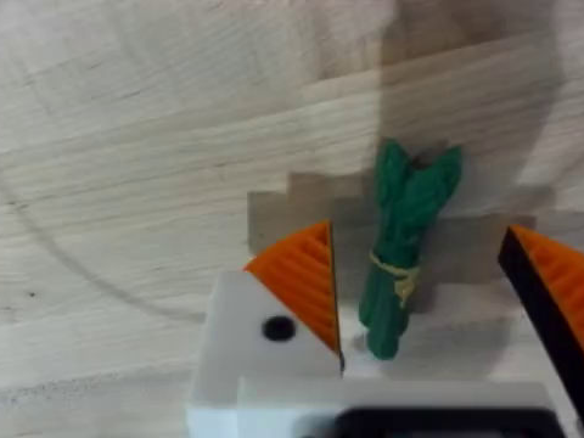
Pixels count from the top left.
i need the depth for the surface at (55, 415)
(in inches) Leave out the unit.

11.6

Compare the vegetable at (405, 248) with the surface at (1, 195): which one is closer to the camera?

vegetable at (405, 248)

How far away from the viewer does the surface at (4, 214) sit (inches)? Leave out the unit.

8.8

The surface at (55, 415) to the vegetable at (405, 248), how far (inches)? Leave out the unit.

10.1

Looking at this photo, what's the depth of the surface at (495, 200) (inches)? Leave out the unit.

7.7

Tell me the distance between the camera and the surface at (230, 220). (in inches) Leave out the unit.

8.4

